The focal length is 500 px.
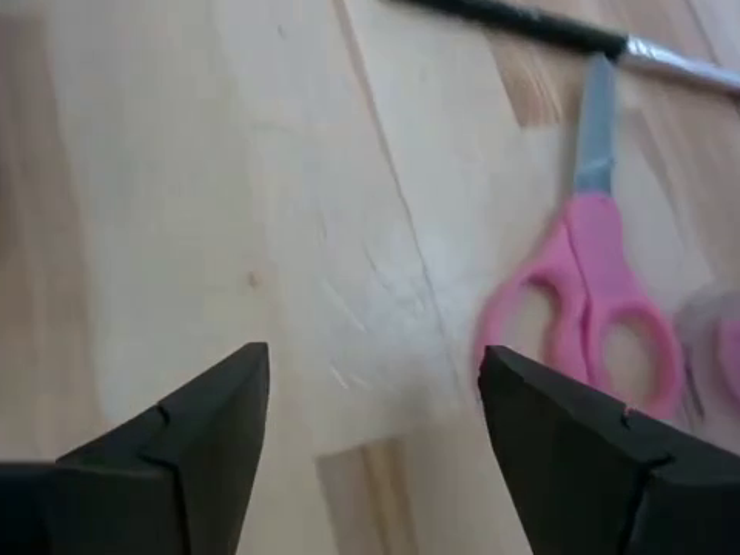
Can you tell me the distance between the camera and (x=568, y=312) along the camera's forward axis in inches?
5.84

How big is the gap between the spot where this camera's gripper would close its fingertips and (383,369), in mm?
31

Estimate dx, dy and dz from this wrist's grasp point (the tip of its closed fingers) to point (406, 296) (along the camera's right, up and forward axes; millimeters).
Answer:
(9, 14, 36)

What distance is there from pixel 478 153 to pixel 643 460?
0.378 feet

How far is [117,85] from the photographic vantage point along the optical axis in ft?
0.49

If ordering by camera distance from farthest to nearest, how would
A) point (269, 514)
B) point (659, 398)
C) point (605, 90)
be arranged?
point (605, 90) > point (659, 398) > point (269, 514)

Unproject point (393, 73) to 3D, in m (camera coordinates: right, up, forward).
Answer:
(0.007, 0.066, 0.163)

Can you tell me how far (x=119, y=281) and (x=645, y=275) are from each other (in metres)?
0.15

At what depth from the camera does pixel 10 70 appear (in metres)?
0.14

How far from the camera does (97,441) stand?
62 millimetres

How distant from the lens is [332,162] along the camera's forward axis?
0.500ft

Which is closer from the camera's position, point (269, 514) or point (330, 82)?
point (269, 514)

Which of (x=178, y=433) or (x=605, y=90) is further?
(x=605, y=90)

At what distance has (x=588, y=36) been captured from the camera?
0.563 feet

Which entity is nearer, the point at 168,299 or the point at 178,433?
the point at 178,433

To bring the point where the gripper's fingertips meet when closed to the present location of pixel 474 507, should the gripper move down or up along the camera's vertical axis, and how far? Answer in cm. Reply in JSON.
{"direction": "down", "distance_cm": 4.2}

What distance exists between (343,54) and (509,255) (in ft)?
0.27

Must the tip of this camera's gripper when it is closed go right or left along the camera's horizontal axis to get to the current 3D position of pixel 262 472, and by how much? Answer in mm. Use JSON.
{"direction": "left", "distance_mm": 29}

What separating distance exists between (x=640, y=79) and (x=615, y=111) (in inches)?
0.64

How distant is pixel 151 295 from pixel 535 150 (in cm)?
12.5

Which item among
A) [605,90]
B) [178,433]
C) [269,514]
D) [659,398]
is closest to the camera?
[178,433]

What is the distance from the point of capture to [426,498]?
0.438 feet

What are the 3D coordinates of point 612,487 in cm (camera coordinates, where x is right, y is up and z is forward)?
(3.1, -2.7, 6.6)

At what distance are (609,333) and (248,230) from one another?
10.9 centimetres

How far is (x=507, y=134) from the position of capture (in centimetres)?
16.4

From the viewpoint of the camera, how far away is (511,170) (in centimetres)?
16.1

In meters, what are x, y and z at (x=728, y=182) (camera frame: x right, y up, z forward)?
(0.115, 0.031, 0.171)
